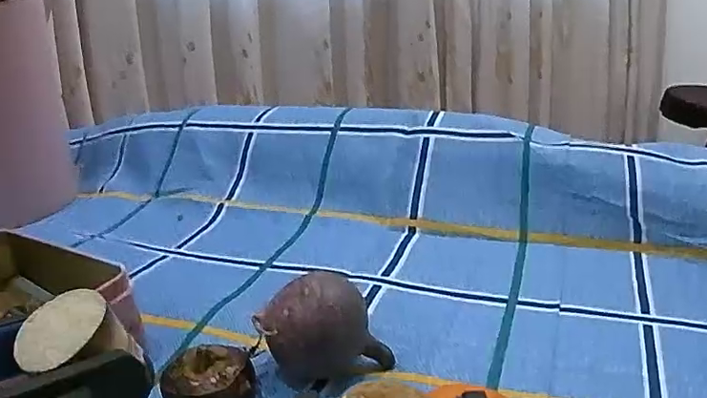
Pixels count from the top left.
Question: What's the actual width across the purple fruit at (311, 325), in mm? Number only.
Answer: 46

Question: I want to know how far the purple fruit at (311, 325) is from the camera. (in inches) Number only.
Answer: 9.7

